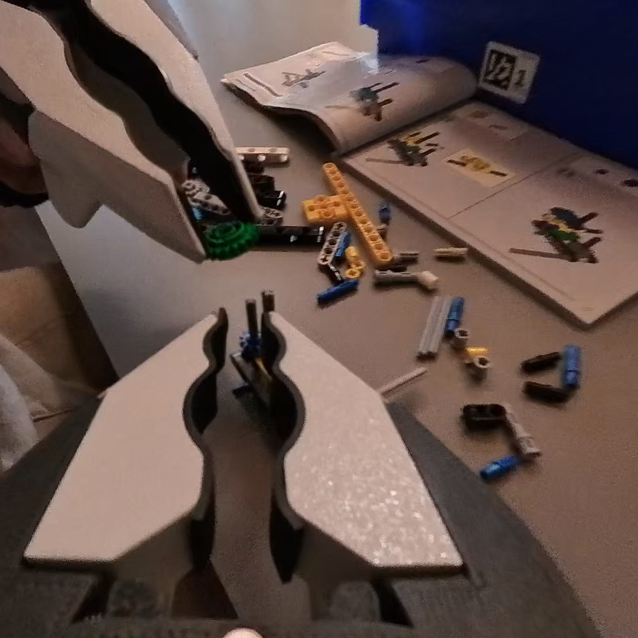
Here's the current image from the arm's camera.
Query: Depth difference? the point at (521,292) vs. the point at (158,4).
a) 0.082 meters b) 0.049 meters
Result: a)
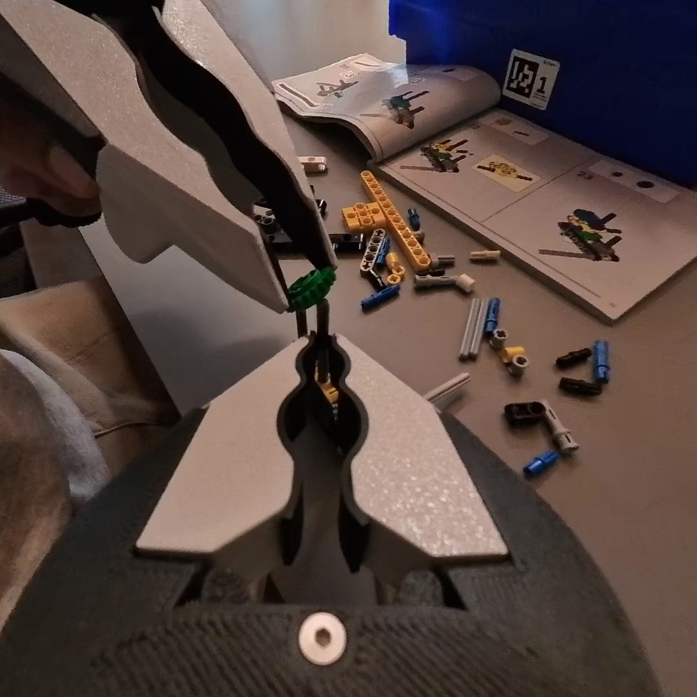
Query: Depth difference? the point at (644,206) vs. the point at (193,308).
a) 0.121 meters b) 0.065 meters c) 0.035 meters
Result: c)
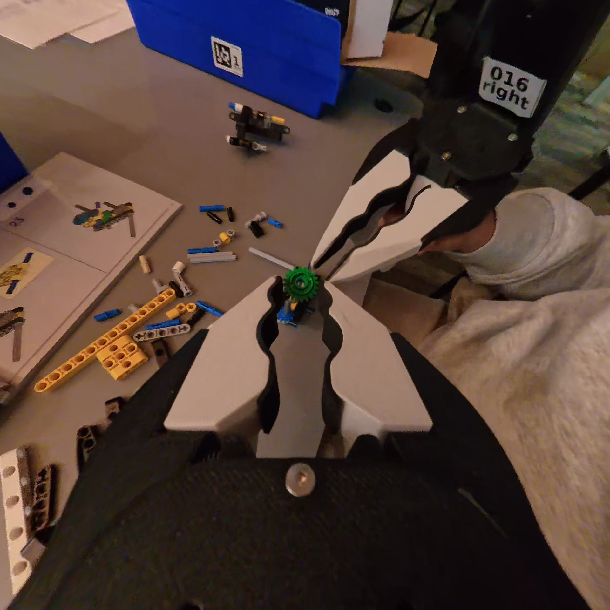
Query: Depth difference? the point at (206,52) vs. the point at (472,104).
a) 0.529 meters b) 0.156 meters c) 0.288 meters d) 0.085 meters
Result: b)
